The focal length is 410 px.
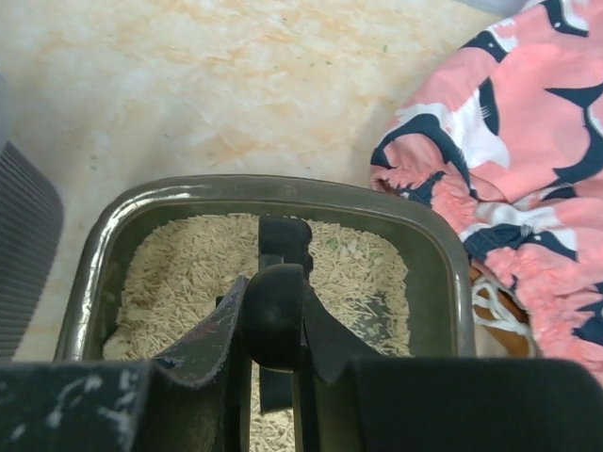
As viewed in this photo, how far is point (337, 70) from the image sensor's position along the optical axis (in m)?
0.397

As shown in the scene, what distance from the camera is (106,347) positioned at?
264mm

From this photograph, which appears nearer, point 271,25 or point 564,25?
point 564,25

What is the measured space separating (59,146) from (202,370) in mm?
348

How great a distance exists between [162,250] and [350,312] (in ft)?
0.500

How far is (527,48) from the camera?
1.104 ft

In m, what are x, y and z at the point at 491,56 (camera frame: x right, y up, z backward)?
(0.153, 0.137, -0.333)

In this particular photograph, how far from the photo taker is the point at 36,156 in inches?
13.35

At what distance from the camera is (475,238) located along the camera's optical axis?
0.290 meters

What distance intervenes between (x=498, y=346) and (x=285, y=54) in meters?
0.325

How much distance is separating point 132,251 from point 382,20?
33.5 centimetres

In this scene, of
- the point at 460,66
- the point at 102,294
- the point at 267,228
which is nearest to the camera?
the point at 267,228

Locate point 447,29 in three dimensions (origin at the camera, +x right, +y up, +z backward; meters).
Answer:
(0.150, 0.203, -0.425)

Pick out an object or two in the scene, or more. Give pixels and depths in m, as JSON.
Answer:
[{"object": "black scoop", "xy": [284, 244], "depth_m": 0.200}, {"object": "litter box", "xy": [264, 185], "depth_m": 0.231}]

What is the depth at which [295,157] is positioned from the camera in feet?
1.198

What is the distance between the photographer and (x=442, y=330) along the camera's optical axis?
9.83 inches

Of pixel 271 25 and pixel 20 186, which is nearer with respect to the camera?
pixel 20 186

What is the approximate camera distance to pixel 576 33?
33.6 cm
